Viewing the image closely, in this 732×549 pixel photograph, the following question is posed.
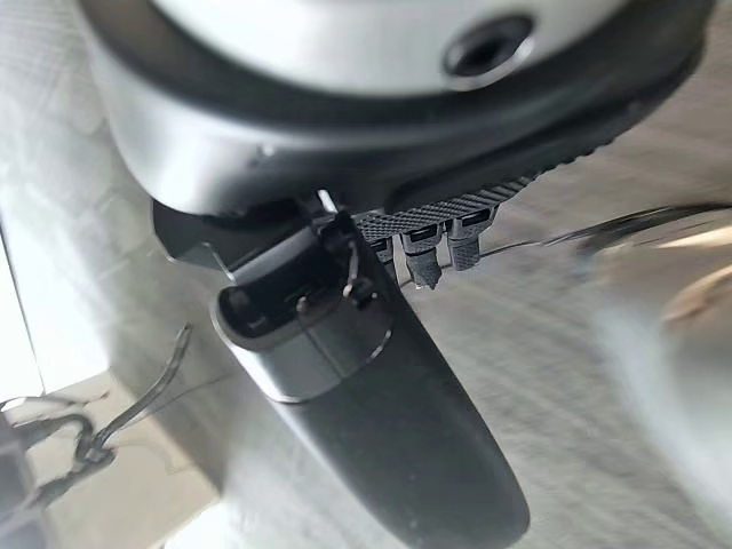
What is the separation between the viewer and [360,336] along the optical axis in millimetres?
73

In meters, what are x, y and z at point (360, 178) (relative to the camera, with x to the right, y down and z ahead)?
(-0.001, -0.020, 0.063)

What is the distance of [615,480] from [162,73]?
77.5cm

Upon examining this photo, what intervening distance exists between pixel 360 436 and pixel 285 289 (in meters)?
0.038

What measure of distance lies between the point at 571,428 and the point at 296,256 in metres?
0.689

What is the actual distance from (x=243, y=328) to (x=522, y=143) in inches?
2.52

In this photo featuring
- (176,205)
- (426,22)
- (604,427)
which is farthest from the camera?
(604,427)

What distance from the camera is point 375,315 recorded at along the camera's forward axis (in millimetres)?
74

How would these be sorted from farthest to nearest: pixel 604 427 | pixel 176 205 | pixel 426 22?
pixel 604 427
pixel 176 205
pixel 426 22

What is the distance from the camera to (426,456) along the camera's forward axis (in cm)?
8.5

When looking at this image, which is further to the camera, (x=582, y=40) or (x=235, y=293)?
(x=235, y=293)

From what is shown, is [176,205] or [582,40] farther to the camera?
[176,205]

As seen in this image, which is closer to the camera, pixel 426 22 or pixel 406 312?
pixel 426 22

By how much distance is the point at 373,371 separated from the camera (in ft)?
0.249

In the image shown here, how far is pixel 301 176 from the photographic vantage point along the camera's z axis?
0.059m

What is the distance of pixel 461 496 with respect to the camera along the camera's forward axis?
8.9 cm

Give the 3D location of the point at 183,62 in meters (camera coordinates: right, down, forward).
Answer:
(-0.022, -0.027, 0.042)

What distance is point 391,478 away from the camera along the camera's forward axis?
0.085m

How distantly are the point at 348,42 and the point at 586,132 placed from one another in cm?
4.7

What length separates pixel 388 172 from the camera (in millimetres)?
62

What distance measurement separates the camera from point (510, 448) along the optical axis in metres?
0.673

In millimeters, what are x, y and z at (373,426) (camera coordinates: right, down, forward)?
(2, 32, 79)

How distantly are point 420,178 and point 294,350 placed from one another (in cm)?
4.3
